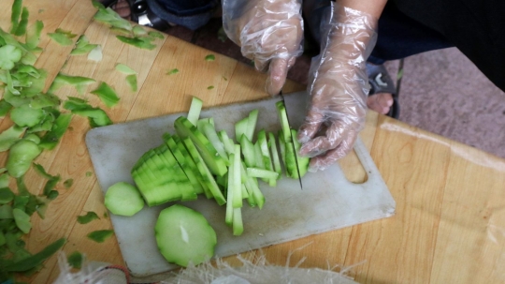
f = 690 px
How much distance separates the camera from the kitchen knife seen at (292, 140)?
100.5 centimetres
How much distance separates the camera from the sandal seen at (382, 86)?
139.3 centimetres
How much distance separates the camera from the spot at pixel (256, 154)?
100.9 centimetres
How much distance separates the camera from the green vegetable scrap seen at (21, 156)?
96.3 centimetres
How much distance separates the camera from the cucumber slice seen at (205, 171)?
96.0 centimetres
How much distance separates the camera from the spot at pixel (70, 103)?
102.2 centimetres
